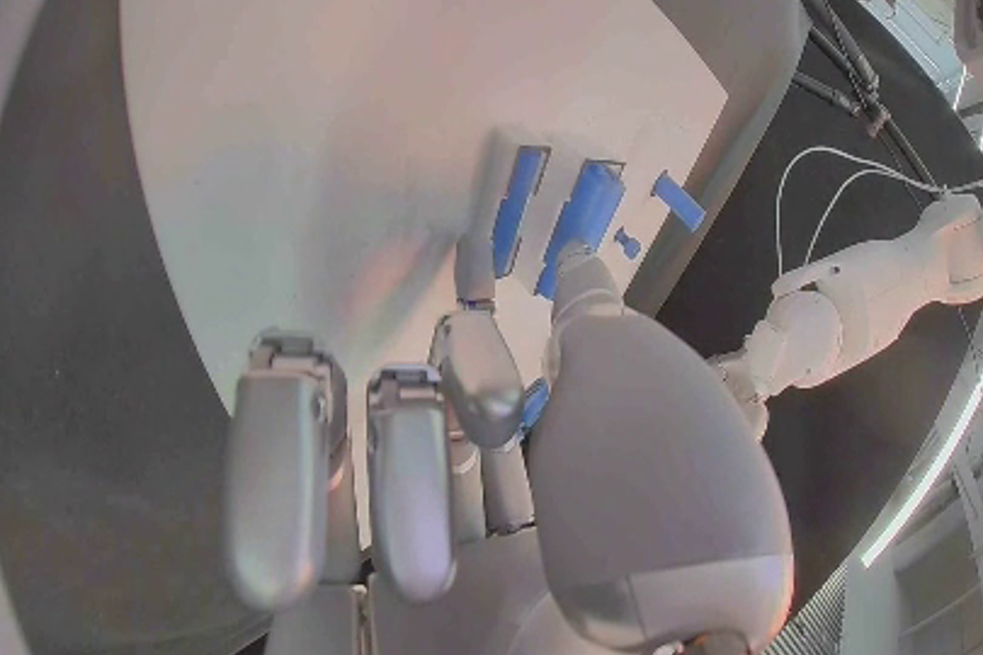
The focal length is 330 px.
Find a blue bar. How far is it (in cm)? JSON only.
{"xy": [595, 200], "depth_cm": 14.1}
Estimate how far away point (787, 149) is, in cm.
52.4
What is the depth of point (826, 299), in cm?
27.4
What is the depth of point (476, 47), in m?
0.087
